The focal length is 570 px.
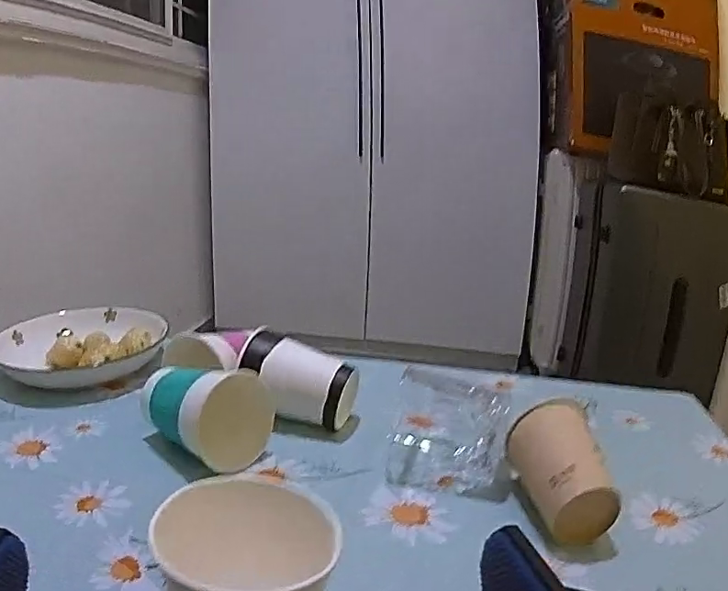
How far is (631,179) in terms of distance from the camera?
1155 mm

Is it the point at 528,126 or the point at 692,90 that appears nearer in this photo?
the point at 692,90

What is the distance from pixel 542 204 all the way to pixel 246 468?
1.447m

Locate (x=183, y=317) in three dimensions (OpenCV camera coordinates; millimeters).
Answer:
(-542, 62, 1639)

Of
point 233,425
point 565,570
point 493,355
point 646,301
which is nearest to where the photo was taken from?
point 565,570

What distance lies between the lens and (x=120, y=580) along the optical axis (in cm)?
26.7

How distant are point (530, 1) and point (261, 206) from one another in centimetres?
106.3

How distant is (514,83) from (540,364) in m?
0.821

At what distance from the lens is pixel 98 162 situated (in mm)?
1138

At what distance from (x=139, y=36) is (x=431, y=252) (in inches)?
40.37

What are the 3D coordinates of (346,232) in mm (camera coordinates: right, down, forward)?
(-50, -191, 1717)

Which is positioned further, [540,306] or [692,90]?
[540,306]

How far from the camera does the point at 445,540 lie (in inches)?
13.13

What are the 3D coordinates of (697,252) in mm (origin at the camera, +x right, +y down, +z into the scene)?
(751, -121, 1103)

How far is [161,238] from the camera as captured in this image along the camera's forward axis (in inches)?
57.80

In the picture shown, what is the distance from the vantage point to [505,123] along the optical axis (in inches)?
62.30

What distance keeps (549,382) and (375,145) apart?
1.183 m

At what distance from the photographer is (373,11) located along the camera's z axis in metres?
1.538

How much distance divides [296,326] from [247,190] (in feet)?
1.519

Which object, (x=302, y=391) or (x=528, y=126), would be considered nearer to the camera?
(x=302, y=391)

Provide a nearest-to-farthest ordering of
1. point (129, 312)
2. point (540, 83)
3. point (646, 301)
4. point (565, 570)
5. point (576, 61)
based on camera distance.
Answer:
1. point (565, 570)
2. point (129, 312)
3. point (646, 301)
4. point (576, 61)
5. point (540, 83)

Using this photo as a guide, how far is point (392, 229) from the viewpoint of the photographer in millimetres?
1699

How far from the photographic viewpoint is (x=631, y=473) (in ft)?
1.377
